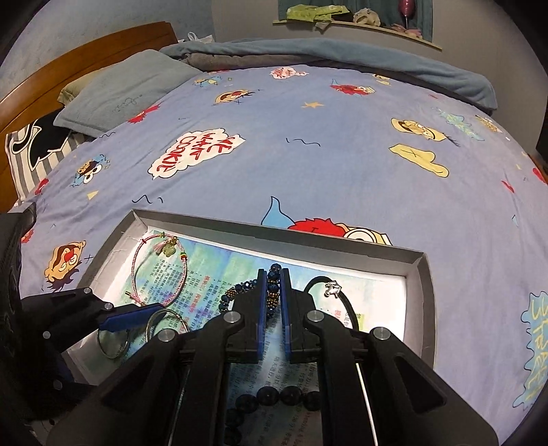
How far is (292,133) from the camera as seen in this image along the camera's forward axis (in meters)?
0.323

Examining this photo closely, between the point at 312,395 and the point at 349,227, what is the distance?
0.486 feet

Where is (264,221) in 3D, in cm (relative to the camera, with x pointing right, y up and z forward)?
(-0.7, 0.4, 21.2)

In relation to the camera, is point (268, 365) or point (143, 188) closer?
point (268, 365)

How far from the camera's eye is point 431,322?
0.297 feet

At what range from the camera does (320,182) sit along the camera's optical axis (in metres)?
0.236

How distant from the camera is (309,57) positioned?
28.45 inches

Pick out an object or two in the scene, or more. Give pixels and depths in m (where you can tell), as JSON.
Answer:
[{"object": "patterned blue sheet", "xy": [308, 137], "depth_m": 0.310}, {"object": "blue beaded bracelet", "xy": [272, 286]}, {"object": "small silver charm", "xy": [330, 289], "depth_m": 0.149}, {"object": "thin metal ring", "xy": [112, 343]}]

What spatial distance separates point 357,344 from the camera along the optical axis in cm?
6.6

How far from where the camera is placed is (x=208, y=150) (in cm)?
31.7

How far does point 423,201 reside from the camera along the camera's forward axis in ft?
0.645

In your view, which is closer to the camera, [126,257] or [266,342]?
[266,342]

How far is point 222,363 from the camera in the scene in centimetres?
5.6

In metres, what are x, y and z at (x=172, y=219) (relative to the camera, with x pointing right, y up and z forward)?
(-0.097, 0.006, 0.192)

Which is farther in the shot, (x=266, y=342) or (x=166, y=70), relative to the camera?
(x=166, y=70)

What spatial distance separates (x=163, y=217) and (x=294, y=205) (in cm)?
13.7

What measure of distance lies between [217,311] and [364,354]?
0.120 m

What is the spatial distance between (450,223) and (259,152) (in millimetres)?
270
